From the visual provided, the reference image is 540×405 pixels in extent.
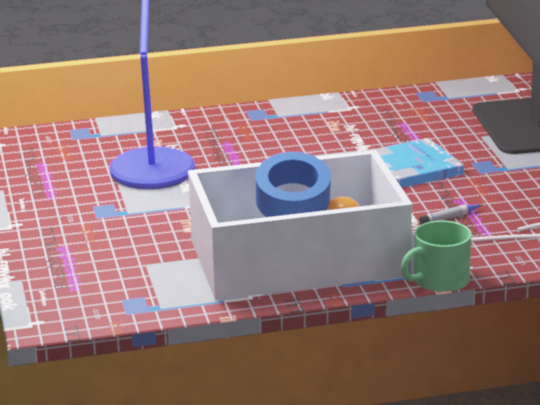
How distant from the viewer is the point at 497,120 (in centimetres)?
312.1

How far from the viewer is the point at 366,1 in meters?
5.84

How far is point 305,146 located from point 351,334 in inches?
23.33

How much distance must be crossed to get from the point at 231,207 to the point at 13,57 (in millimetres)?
2847

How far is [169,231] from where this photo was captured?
2773mm

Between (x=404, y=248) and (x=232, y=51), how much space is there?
740mm

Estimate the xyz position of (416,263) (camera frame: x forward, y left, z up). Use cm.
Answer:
(258.9, -21.7, -9.1)

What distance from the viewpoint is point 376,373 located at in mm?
3570

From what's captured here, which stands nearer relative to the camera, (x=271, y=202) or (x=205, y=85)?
(x=271, y=202)

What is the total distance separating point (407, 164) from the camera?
2938 mm

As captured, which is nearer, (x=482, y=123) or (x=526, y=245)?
(x=526, y=245)

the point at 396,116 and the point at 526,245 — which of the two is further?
the point at 396,116

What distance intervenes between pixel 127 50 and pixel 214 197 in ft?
9.27

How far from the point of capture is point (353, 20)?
5671mm

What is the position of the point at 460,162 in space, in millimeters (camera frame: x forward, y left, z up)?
(2943, -321, 68)

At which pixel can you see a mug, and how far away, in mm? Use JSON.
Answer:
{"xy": [440, 256], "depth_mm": 2553}

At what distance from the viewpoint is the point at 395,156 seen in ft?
9.74

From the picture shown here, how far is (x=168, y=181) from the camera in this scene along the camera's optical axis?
9.551 ft
